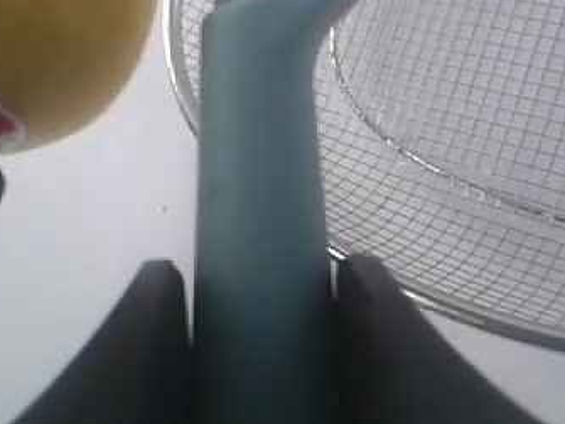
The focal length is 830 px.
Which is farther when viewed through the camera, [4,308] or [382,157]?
[4,308]

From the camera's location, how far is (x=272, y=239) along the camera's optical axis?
4.16 inches

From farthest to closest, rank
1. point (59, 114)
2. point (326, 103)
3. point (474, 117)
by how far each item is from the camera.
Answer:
point (326, 103)
point (474, 117)
point (59, 114)

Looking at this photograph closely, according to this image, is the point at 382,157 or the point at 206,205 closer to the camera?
the point at 206,205

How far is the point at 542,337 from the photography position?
25.3 centimetres

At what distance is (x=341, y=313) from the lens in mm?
102

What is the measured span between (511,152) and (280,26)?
233mm

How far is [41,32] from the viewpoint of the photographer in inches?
5.20

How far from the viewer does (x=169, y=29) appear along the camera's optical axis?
0.333 m

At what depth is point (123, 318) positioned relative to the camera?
99mm

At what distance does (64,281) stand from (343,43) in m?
0.177

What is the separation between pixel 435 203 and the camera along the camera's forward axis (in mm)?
335

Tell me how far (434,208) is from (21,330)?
213 millimetres

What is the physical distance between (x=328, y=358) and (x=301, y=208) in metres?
0.019

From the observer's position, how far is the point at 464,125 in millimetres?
337

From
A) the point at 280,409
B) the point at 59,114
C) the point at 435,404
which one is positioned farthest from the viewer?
the point at 59,114

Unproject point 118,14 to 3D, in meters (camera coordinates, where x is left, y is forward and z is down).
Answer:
(0.028, 0.138, -0.034)

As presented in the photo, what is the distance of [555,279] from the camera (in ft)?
1.016

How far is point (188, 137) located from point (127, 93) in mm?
47

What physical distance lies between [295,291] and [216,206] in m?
0.015

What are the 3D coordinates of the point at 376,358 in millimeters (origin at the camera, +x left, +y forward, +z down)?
(-10, 89, 15)

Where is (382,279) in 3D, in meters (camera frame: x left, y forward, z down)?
(-0.013, 0.108, 0.008)
